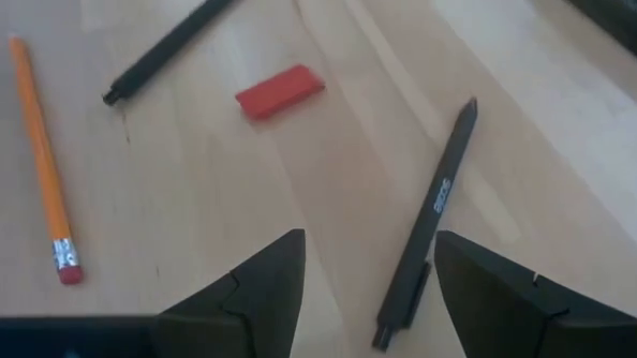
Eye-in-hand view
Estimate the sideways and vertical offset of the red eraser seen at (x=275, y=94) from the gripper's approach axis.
4.9 cm left, 3.8 cm up.

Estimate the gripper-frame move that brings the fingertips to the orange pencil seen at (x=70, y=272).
12.6 cm left, 2.8 cm down, 3.0 cm forward.

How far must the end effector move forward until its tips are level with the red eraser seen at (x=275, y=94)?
Approximately 10.9 cm.

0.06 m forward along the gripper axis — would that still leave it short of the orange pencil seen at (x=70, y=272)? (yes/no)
No.

